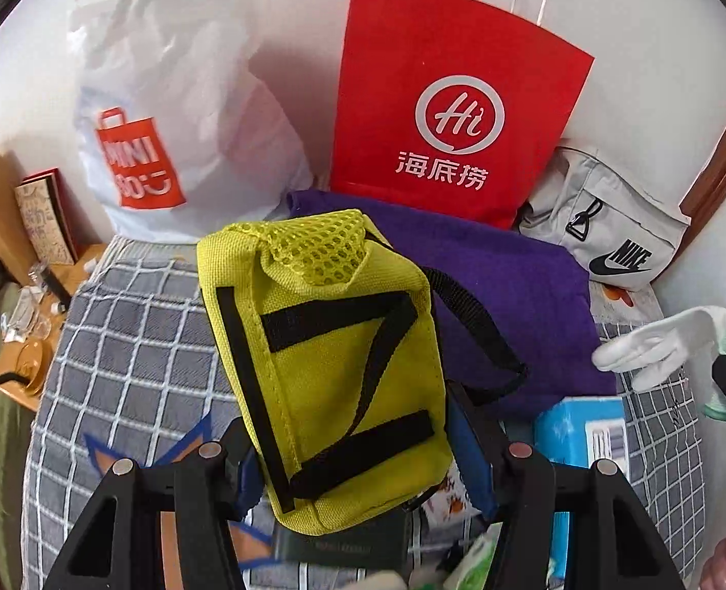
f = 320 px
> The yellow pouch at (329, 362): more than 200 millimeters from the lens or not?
Nope.
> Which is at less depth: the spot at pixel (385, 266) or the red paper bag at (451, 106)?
It's the spot at pixel (385, 266).
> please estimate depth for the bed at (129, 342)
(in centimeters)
23 centimeters.
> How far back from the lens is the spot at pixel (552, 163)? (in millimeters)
The camera is 322 millimeters from the spot at pixel (552, 163).
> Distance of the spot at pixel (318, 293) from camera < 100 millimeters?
Yep.
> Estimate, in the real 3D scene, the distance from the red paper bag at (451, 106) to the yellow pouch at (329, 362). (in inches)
10 inches
